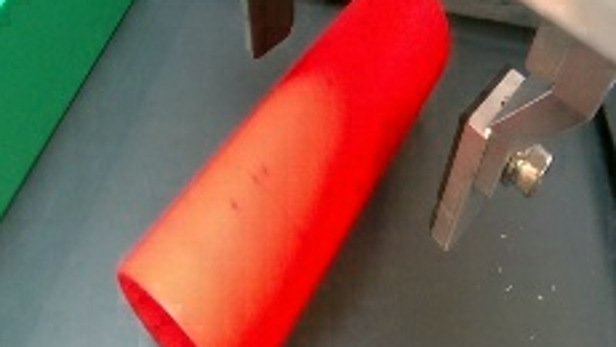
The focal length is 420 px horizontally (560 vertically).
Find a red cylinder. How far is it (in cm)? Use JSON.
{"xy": [222, 278], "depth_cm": 11.5}
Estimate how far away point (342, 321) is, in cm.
16.1
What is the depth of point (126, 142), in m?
0.198
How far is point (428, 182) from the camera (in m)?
0.195
